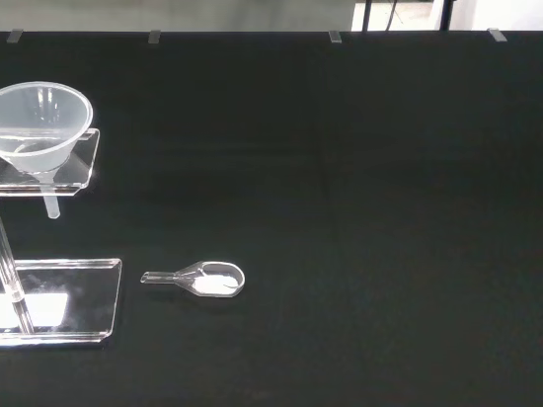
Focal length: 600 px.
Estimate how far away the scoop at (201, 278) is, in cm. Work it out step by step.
Physical size ≈ 10.7 cm
Edges: (142, 276), (245, 280)
Size in pixels = sqrt((245 - 142)^2 + (280 - 276)^2) = 103 px
Distance = focal length * physical size / size in pixels = 600 * 10.7 / 103 = 62.3 cm
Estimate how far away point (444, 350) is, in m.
0.57
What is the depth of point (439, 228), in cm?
69.8
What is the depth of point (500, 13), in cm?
171.2
